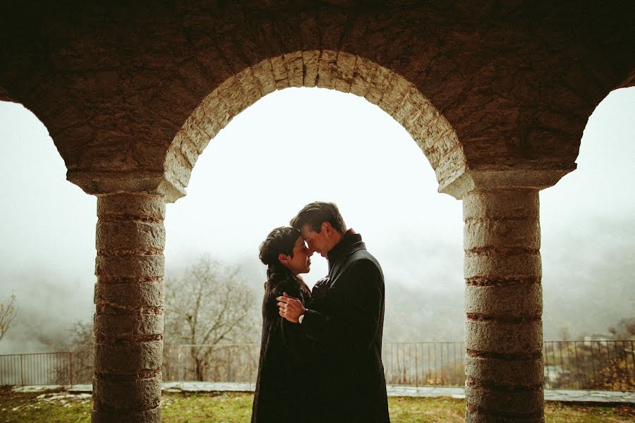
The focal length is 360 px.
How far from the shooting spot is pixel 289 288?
243 centimetres

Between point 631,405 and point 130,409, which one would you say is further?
point 631,405

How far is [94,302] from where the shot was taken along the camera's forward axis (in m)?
2.95

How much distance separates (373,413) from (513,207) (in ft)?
5.97

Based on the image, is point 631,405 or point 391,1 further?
point 631,405

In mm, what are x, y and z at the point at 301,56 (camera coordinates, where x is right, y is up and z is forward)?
(-132, 1291, 3043)

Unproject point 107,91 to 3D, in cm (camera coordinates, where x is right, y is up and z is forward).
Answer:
(-164, 94, 285)

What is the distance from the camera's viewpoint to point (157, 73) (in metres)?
2.86

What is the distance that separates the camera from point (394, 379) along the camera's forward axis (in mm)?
10070

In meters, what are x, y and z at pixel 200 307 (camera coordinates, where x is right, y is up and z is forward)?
(-4.55, -3.73, 14.23)

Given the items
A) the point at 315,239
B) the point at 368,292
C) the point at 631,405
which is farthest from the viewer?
the point at 631,405

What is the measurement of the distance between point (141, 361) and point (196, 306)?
471 inches

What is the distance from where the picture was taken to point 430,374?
29.1 ft

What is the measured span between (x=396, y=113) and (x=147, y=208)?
235cm

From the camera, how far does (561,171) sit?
2764 millimetres

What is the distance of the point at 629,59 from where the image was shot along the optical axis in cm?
279

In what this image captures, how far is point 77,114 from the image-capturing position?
2.83 metres

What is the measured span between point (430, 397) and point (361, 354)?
16.9ft

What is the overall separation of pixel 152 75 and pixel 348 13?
1619 millimetres

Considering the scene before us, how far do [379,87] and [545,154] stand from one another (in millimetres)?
1430

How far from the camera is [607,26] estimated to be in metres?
2.81

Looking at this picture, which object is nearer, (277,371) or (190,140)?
(277,371)

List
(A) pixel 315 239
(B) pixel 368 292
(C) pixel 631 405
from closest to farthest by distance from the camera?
(B) pixel 368 292 → (A) pixel 315 239 → (C) pixel 631 405
